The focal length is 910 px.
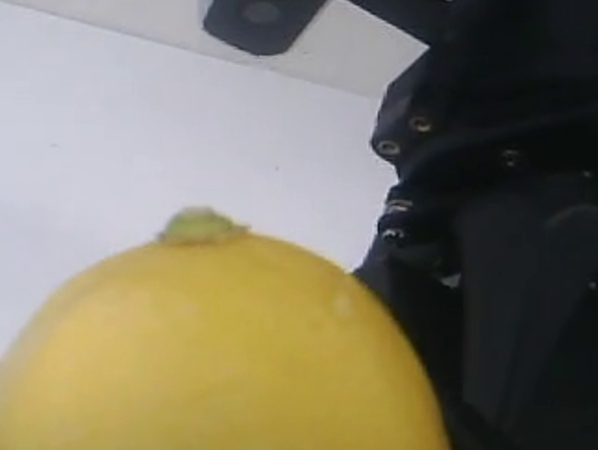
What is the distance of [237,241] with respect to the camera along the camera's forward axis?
0.10 m

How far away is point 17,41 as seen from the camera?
2.219 ft

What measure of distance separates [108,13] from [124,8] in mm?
19

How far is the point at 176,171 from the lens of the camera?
0.58m

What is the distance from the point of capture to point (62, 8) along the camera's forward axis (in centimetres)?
75.3

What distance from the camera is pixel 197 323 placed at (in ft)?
0.29

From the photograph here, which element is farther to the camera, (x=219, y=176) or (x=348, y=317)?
(x=219, y=176)

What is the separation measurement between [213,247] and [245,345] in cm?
1.6

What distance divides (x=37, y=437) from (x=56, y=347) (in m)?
0.01

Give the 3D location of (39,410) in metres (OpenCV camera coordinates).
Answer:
(-0.025, 0.018, 0.087)

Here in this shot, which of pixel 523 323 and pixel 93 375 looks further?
pixel 523 323

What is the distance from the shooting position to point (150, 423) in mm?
83

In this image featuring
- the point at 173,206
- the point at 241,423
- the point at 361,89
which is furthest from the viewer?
the point at 361,89

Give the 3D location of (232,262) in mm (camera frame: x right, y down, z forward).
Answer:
(-7, 4, 98)

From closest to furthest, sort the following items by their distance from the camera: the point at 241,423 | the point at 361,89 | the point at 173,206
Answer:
the point at 241,423 < the point at 173,206 < the point at 361,89

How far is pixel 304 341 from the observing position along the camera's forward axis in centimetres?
9.1

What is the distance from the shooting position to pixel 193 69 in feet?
2.28

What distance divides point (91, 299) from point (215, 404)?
0.066 feet

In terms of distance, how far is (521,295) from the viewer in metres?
0.16

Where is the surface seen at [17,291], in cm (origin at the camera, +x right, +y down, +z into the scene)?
(-14.8, 3.5, 46.6)

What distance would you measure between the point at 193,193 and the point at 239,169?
0.05m

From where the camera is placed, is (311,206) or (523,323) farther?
(311,206)

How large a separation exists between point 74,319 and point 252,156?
0.53 meters
